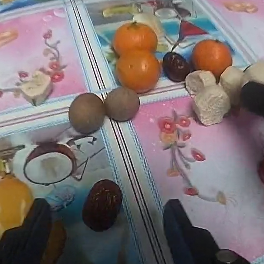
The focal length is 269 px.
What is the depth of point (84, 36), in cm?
24.0
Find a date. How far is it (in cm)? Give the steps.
Location: (102, 204)
Opposite edges: (85, 198), (120, 213)
Size in pixels = √((120 − 85)² + (213 − 198)²) = 38 px
Actual size ≈ 2.0 cm
Distance = focal length × actual size ÷ size in pixels = 269 × 2.0 ÷ 38 = 14.2 cm
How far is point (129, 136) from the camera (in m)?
0.179
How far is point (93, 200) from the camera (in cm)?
13.8
